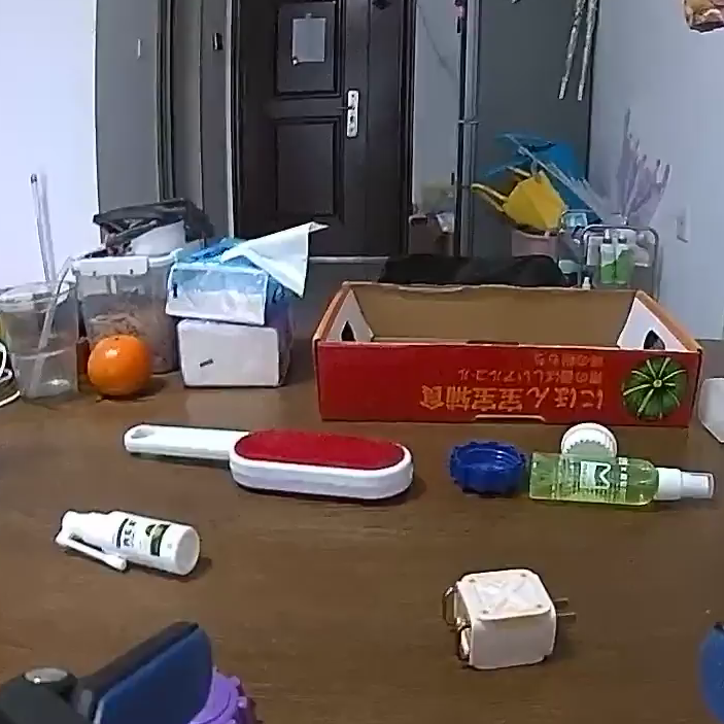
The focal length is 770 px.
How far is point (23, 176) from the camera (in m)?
2.529
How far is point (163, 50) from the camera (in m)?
3.348
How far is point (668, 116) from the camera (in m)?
2.152
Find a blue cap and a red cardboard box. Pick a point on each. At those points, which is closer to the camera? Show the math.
Blue cap: at (482, 466), depth ~ 53.7 cm
Red cardboard box: at (397, 354), depth ~ 62.2 cm
Depths: 53.7 < 62.2
Closer to the camera: blue cap
